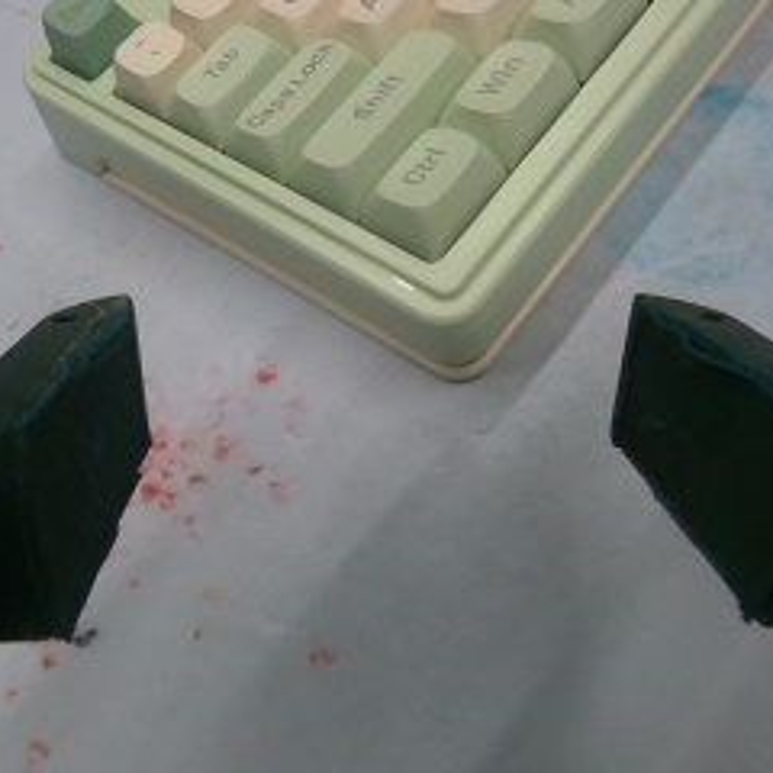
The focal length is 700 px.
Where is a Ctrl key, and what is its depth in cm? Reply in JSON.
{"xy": [446, 175], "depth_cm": 12.1}
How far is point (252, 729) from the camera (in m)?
0.118
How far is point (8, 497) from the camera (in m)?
0.073
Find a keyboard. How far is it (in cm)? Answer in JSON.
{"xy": [397, 146], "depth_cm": 13.0}
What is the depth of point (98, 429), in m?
0.090
